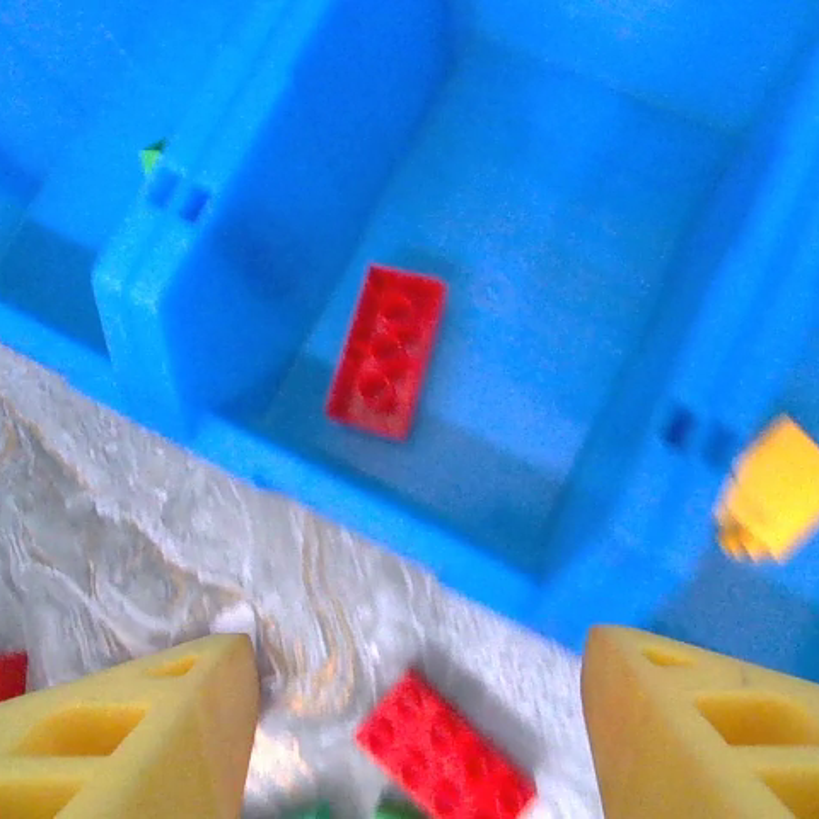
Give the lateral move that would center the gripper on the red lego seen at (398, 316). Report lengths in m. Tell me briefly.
I'd say 0.006 m left.
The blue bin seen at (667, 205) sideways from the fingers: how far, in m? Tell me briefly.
Approximately 0.109 m right.
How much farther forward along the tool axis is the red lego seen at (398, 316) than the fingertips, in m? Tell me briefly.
0.190 m forward.
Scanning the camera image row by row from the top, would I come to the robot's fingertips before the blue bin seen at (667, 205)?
No.
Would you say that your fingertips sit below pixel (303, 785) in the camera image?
No.
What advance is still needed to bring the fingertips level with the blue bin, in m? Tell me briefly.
The blue bin is 0.224 m ahead.
